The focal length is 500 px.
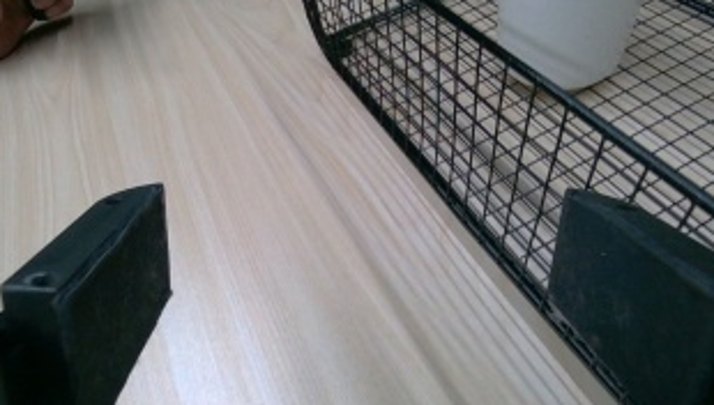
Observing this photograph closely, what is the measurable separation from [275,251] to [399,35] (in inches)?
7.10

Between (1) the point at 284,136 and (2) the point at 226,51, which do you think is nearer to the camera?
(1) the point at 284,136

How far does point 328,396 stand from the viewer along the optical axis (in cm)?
20.4

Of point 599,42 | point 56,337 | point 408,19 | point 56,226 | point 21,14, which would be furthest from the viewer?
point 21,14

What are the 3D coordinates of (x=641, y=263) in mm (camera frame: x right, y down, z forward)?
(41, 9, 77)

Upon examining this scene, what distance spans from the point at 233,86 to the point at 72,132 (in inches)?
4.69

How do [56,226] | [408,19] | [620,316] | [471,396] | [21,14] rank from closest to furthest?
[620,316], [471,396], [56,226], [408,19], [21,14]

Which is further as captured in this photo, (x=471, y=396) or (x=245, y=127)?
(x=245, y=127)

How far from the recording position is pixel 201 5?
41.6cm

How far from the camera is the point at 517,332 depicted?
21.1cm

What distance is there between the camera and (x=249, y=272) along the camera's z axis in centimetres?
24.4

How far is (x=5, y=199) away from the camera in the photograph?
0.982 ft

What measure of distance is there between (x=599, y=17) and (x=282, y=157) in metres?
0.17

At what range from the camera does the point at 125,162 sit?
12.02 inches

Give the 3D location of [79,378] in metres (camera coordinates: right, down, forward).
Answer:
(-0.036, 0.023, 0.063)

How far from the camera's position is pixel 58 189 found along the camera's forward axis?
0.30m

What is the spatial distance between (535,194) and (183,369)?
0.18 meters

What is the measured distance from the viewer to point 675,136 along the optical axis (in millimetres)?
256

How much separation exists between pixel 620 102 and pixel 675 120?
26mm

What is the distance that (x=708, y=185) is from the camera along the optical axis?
238 millimetres

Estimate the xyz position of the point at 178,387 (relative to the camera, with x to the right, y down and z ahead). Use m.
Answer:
(-0.077, 0.080, 0.213)

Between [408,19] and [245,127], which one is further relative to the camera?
[408,19]
